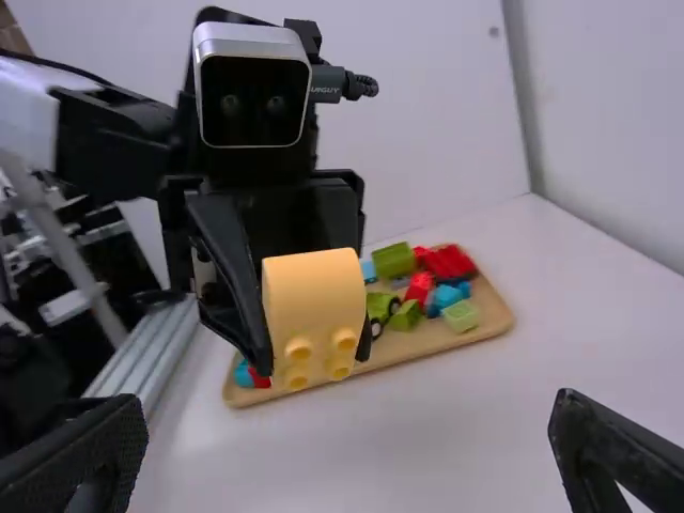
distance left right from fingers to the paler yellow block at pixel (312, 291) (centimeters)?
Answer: Estimate: 1.1 cm left.
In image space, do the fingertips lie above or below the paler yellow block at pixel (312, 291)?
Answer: The fingertips appear below the paler yellow block at pixel (312, 291) in the shot.
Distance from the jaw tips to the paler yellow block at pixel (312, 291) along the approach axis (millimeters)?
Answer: About 46 mm, forward only.
